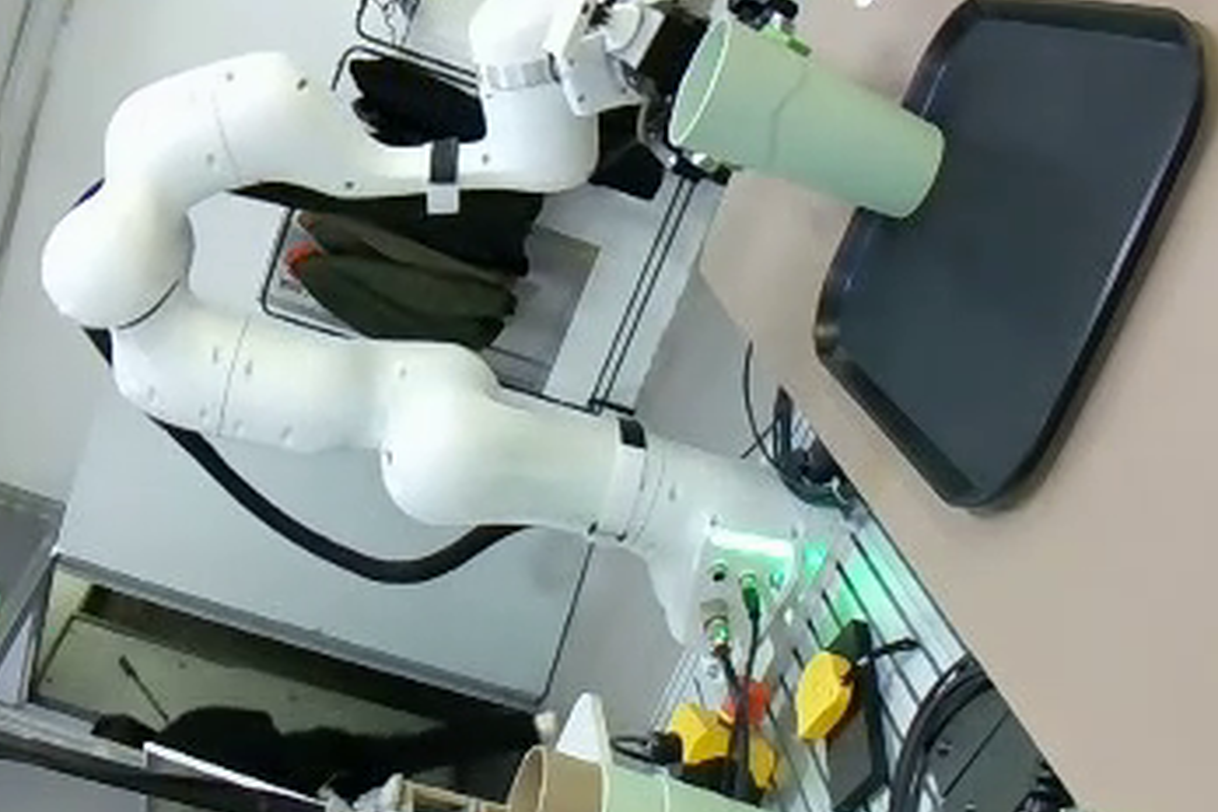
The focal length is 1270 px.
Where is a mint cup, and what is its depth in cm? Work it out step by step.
Pixel: (761, 106)
Edge pixels: (791, 181), (828, 68)
Span in the image = sqrt((828 - 791)^2 + (181 - 68)^2) = 119 px
True span: about 7.4 cm
Depth = focal length * true span / span in the image = 1270 * 7.4 / 119 = 79.0 cm
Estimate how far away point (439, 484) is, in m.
1.051
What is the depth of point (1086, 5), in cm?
61.6
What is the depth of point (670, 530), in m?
1.114
